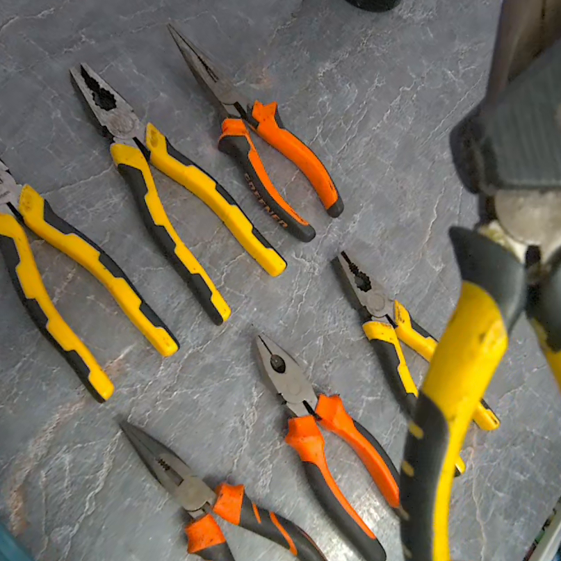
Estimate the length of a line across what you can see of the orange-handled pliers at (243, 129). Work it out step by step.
Physical span ≈ 5.2 cm
Opposite edges: (219, 148), (277, 103)
Apparent span = √((277 − 219)² + (148 − 103)²) = 73 px
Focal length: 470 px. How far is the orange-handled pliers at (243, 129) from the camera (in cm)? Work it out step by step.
Depth = focal length × physical span / apparent span = 470 × 5.2 / 73 = 33.5 cm
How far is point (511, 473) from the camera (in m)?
0.376
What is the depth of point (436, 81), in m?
0.436
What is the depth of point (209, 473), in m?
0.291
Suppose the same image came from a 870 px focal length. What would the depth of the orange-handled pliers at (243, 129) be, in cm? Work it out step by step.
Depth = focal length × physical span / apparent span = 870 × 5.2 / 73 = 62.0 cm
